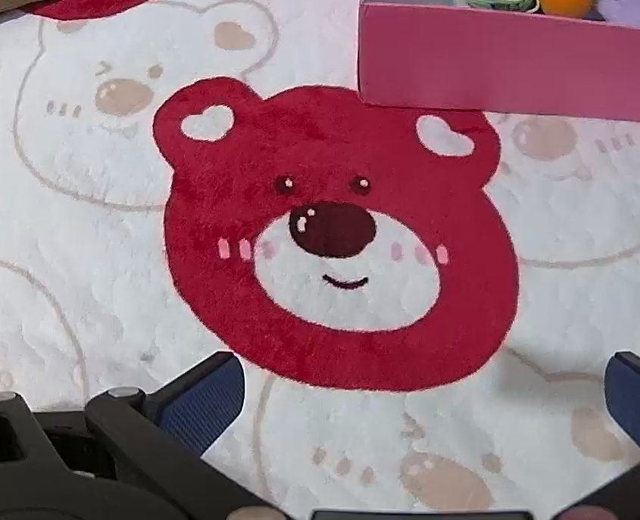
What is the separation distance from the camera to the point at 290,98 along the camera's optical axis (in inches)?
15.53

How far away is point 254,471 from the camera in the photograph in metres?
0.312

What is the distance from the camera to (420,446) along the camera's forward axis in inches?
12.24

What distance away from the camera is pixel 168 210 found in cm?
37.3

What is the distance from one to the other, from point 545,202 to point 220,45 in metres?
0.269

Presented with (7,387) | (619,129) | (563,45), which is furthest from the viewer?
(619,129)

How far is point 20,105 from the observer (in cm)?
41.5

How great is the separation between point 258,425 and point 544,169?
25.3cm

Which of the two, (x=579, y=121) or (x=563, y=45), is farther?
(x=579, y=121)

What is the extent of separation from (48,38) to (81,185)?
160 millimetres

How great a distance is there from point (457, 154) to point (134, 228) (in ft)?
0.742

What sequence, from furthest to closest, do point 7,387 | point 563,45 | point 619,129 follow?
point 619,129 → point 7,387 → point 563,45

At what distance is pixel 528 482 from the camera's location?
0.297 metres

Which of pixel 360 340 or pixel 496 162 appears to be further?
pixel 496 162

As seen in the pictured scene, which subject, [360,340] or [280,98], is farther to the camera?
[280,98]

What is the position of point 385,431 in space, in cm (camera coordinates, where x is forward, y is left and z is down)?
(31.5, -3.6, 9.9)

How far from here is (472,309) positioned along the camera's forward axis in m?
0.339

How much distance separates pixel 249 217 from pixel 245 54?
0.134 metres

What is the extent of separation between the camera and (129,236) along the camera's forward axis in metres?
0.370

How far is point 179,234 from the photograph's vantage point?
36.7 cm

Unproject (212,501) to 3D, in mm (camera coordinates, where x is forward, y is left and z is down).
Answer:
(69, 15, 31)

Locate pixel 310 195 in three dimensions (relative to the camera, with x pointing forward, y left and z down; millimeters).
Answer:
(369, 6, -42)

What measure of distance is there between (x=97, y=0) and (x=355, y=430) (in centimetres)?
41.2
